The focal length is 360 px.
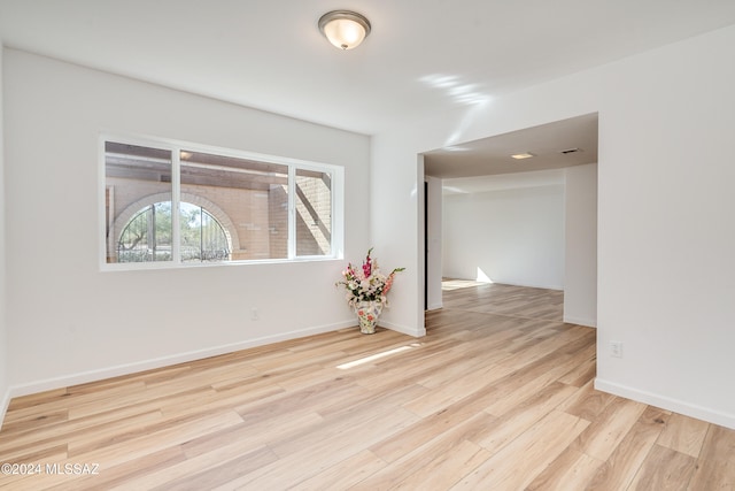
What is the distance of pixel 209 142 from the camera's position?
348cm

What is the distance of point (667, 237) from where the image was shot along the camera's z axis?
8.14ft

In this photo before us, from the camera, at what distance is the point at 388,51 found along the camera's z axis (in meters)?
2.56

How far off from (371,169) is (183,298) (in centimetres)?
279

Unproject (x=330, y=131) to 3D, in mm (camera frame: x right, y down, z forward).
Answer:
(-464, -1415, 4418)

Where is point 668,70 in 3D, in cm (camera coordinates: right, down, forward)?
(209, -121, 246)

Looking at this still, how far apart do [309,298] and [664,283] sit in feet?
11.0

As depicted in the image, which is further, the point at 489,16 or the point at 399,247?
the point at 399,247

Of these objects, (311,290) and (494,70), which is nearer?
(494,70)

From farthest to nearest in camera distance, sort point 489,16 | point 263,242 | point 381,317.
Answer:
point 381,317 > point 263,242 > point 489,16

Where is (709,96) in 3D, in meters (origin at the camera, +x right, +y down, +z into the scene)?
(2.23, -0.97, 2.31)

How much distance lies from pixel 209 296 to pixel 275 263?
0.76 metres

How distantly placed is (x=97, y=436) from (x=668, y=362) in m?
3.78

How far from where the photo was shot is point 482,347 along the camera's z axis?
3.85 m

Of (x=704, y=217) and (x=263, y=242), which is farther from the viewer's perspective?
(x=263, y=242)

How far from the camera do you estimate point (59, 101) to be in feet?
9.05

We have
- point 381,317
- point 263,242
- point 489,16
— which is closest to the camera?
point 489,16

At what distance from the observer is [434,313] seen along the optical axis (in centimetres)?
562

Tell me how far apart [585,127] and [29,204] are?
4544 millimetres

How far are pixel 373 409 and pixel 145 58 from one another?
310cm

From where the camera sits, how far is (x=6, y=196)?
2555 millimetres

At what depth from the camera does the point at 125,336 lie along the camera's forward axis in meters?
3.06

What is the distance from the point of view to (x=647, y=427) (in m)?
2.26
